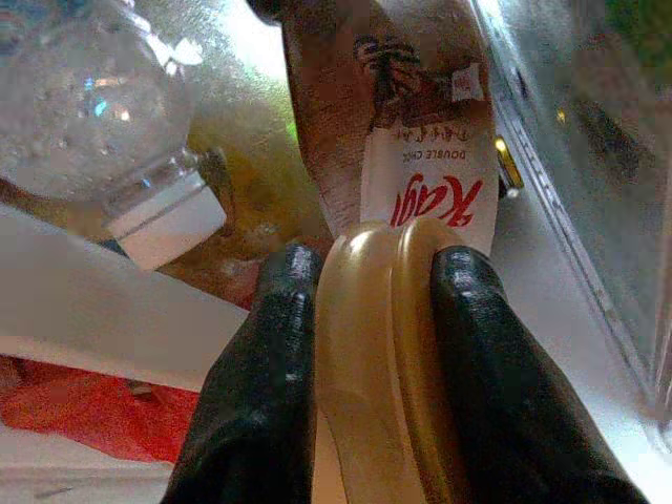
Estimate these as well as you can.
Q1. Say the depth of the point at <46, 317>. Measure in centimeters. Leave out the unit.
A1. 10.8

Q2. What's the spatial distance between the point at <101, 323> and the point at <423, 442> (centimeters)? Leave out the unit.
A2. 9.9

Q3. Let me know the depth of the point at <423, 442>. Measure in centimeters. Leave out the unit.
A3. 6.4

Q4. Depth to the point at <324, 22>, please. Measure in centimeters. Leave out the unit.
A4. 25.9

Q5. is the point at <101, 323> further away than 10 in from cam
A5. No.

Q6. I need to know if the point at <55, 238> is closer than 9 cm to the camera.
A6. No.

